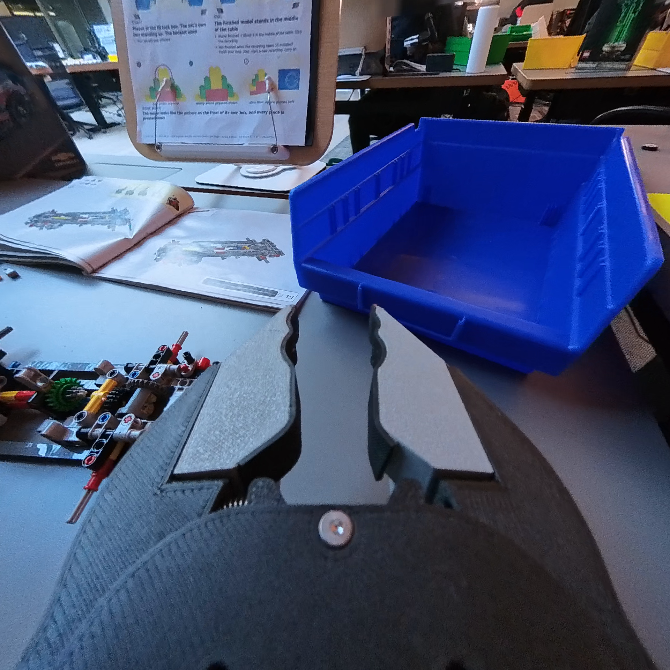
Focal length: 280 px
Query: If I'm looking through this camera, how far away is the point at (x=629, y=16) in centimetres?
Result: 107.3 cm.
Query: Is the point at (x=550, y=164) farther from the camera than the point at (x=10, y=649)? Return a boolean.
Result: True
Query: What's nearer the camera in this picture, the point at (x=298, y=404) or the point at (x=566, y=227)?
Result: The point at (x=298, y=404).
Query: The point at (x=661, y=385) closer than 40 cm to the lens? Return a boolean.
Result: True
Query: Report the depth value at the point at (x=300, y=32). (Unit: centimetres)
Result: 36.8 cm.
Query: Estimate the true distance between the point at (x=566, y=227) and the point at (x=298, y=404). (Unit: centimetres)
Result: 36.2 cm.
